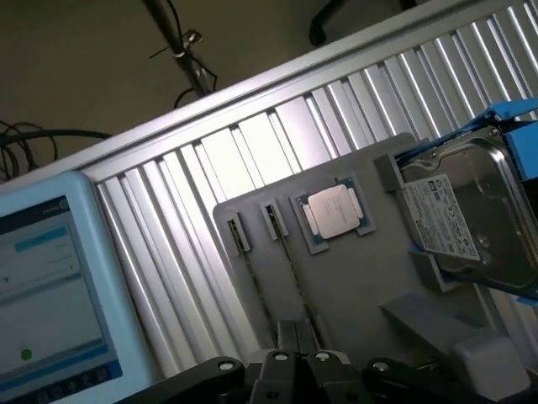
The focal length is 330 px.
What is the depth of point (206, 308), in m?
0.318
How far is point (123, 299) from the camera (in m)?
0.287
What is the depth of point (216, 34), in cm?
121.7
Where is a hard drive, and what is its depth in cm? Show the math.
Location: (462, 210)
Endpoints: (442, 142), (495, 287)
Size in pixels = sqrt((495 - 442)^2 + (287 - 142)^2) = 154 px
Actual size ≈ 10.1 cm
Depth = focal length * actual size / size in pixels = 330 * 10.1 / 154 = 21.6 cm
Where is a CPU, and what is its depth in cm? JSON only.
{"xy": [334, 210], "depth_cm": 30.0}
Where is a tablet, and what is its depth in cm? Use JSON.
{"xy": [50, 286], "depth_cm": 28.6}
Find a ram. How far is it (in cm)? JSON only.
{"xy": [296, 284], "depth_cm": 31.0}
